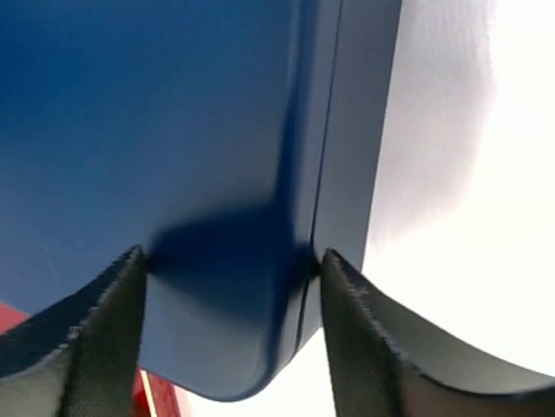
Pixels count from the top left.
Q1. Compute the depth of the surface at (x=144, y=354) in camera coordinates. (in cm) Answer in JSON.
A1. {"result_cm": 15.7}

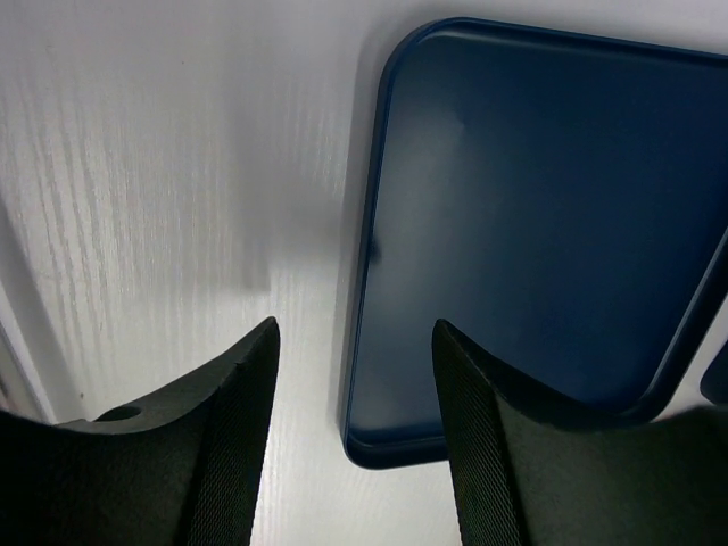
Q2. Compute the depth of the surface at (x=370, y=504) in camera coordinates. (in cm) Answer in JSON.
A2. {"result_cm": 23.8}

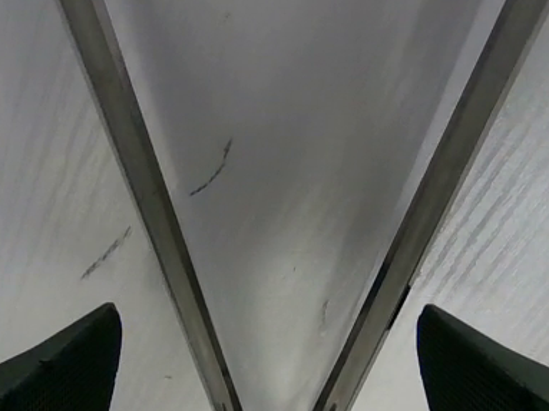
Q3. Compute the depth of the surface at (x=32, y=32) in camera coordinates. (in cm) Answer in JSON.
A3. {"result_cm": 13.5}

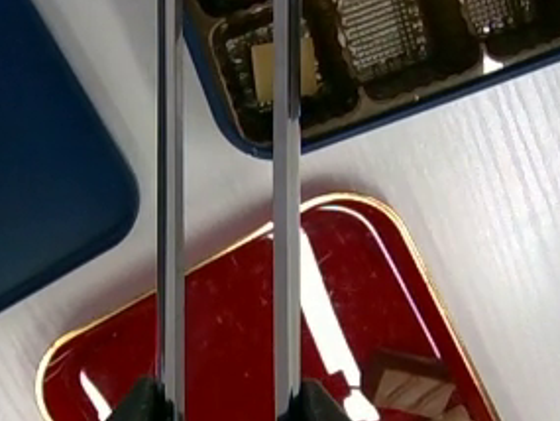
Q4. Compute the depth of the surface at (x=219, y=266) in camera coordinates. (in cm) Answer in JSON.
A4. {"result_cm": 32.3}

